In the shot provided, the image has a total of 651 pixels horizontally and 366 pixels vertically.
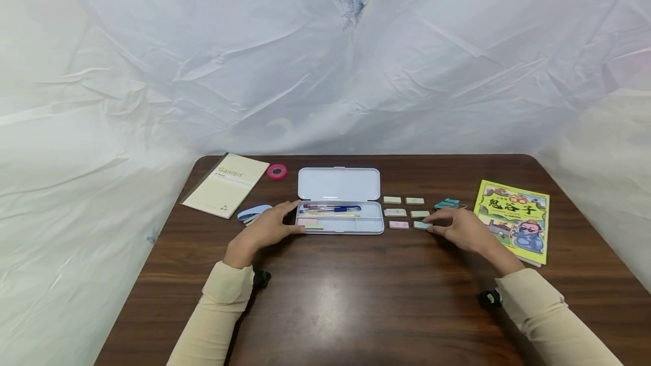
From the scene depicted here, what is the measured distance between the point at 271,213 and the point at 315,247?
0.129 meters

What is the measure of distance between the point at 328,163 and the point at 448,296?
0.449 metres

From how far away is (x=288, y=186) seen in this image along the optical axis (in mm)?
618

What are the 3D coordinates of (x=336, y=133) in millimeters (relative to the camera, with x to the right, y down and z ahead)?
(30, -140, 619)

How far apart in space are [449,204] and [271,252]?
17.00 inches

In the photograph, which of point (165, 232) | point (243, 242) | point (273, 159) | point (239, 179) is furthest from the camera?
point (273, 159)

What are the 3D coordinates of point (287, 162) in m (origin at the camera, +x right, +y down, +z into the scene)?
(-0.112, -0.063, 0.700)

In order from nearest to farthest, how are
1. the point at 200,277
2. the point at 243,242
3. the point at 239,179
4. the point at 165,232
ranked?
the point at 243,242 < the point at 200,277 < the point at 165,232 < the point at 239,179

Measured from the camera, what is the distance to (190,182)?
0.638m

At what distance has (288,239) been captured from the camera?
0.528 metres

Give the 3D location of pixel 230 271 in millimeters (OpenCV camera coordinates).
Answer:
(-153, 162, 383)

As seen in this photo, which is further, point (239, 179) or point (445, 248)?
point (239, 179)

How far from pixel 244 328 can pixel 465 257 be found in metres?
0.452

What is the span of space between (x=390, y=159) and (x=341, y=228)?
0.973ft

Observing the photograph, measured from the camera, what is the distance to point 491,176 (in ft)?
2.106

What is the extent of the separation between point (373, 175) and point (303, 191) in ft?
0.583

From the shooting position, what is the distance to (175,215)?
1.903 ft

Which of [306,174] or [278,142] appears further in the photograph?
[278,142]

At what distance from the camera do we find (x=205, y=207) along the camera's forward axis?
58.7 cm

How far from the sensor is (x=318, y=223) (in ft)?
1.804

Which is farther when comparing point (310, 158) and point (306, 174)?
point (310, 158)

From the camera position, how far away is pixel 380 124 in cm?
58.0

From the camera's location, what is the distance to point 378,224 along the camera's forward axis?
537 millimetres
